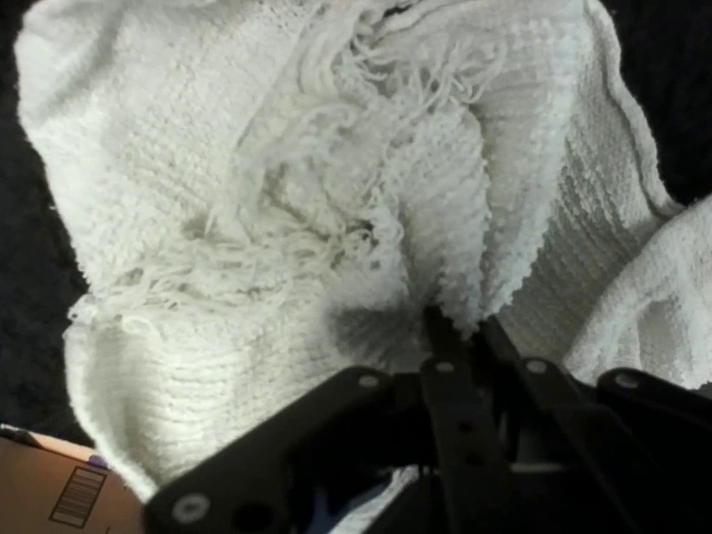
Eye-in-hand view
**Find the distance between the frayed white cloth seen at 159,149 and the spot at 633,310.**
16.1 centimetres

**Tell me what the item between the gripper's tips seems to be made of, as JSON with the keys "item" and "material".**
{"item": "white cloth", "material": "woven or knitted textile, possibly cotton"}

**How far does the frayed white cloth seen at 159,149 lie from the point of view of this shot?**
16.3 centimetres

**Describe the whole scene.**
A black gripper reaches in from the bottom of the view and its tips meet a crumpled white ribbed cloth with frayed, stringy patches. The cloth lies on a dark surface. In the bottom left corner is part of a tan, cardboard-like object with a dark rectangular marking.

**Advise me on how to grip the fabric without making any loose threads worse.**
Pinch a thick fold gently, avoiding loose threads.

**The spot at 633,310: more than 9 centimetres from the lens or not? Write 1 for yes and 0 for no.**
1

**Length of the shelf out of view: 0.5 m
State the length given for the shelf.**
0.5 m

